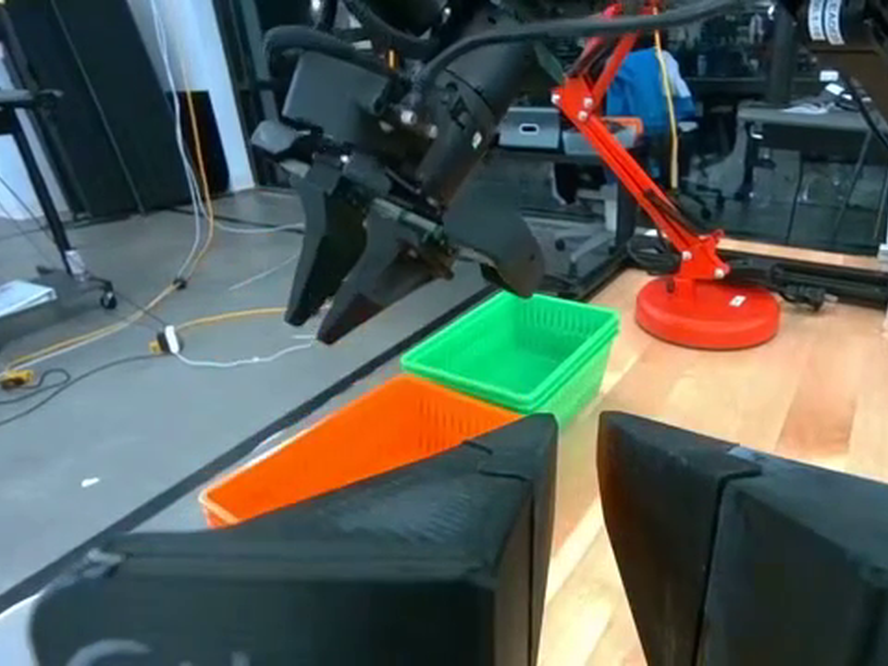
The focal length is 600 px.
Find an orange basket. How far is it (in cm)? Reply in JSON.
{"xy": [413, 417], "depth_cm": 41.8}
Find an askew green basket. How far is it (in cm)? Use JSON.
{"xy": [520, 354], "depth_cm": 56.0}
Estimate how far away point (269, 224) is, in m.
3.942
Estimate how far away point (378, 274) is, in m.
0.324
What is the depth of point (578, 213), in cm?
331.4
